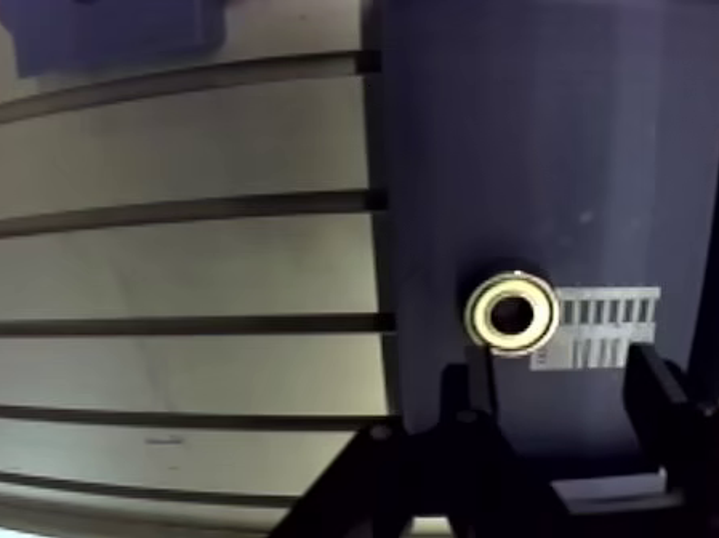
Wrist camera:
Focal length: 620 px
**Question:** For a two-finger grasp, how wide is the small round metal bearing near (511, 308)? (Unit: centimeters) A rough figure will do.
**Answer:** Looks like 3 centimeters.

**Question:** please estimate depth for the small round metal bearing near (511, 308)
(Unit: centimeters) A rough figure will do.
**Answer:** Roughly 23 centimeters.

